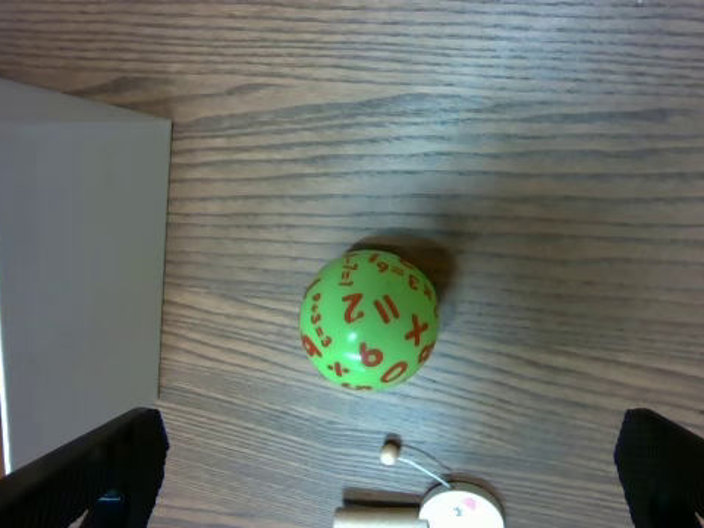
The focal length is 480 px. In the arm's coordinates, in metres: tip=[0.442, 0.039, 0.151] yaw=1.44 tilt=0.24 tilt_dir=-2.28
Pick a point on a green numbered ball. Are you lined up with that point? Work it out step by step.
Green numbered ball: pixel (370, 298)
Where the gripper would land: (447, 242)
Offset right in the image ≈ -0.027 m
Offset up in the image ≈ -0.011 m
Image right, in the arm's axes = (cos(yaw), sin(yaw)) = (cos(1.44), sin(1.44)) = (0.130, 0.991)
Image up, in the arm's axes = (-sin(yaw), cos(yaw)) = (-0.991, 0.130)
Move = offset right * image right + offset up * image up = -0.027 * (0.130, 0.991) + (-0.011) * (-0.991, 0.130) = (0.007, -0.028) m
Target = tip + move = (0.442, 0.039) + (0.007, -0.028) = (0.449, 0.011) m
Length of the move = sqrt(0.007^2 + (-0.028)^2) = 0.029 m
Lined up (within 0.02 m)? 0.029 >= 0.02, so no
